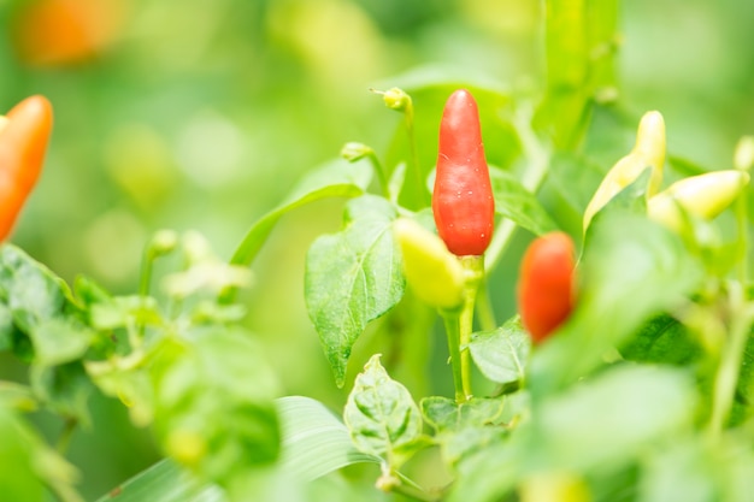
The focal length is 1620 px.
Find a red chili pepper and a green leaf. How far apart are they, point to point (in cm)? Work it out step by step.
Red chili pepper: pixel (463, 179), depth ≈ 32.5 cm
Green leaf: pixel (353, 277), depth ≈ 32.8 cm
Offset in the image plane ≈ 2.9 cm
Depth offset = 32.8 − 32.5 = 0.3 cm
Distance = √(offset in the image plane² + depth offset²) = √(2.9² + 0.3²) = 2.9 cm
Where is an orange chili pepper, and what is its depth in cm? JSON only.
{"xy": [547, 284], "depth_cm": 27.3}
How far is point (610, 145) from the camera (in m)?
0.422
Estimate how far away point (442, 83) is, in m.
0.432
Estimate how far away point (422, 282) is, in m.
0.299
